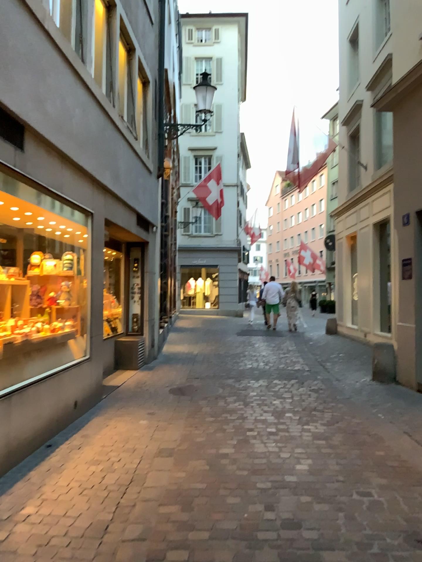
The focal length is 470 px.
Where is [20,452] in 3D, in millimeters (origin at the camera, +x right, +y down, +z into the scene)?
(-1453, 1356, 3596)

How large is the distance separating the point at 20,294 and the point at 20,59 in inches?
81.2

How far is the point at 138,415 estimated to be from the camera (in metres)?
4.93

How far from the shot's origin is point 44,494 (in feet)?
9.91

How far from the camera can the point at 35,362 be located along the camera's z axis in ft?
13.2

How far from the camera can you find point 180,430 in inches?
174

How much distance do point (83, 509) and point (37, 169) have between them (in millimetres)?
2537

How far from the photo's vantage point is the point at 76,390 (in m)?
4.96

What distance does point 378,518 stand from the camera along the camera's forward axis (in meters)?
2.75

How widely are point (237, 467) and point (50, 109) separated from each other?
326cm

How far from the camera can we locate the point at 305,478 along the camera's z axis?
3.30 meters

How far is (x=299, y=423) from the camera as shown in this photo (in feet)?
15.1

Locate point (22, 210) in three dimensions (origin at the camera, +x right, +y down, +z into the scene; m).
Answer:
(-1.74, -0.60, 4.37)

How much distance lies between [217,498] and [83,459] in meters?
1.21

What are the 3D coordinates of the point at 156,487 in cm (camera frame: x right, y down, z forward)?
(-36, 143, 317)

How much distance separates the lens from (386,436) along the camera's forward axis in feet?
14.1
